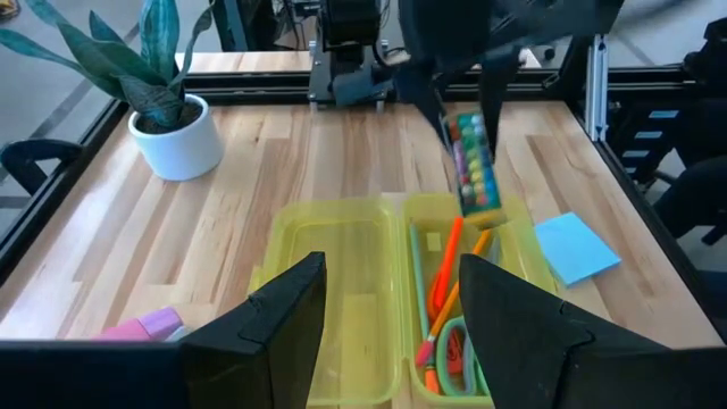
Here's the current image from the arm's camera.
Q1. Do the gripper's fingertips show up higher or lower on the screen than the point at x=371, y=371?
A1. In the photo, the gripper's fingertips appear higher than the point at x=371, y=371.

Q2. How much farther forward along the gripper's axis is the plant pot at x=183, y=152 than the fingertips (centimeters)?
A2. 36.1 cm ahead.

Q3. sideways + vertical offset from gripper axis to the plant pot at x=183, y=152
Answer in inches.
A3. Go 9.5 in left and 1.5 in down.

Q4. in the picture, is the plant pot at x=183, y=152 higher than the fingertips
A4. Yes.

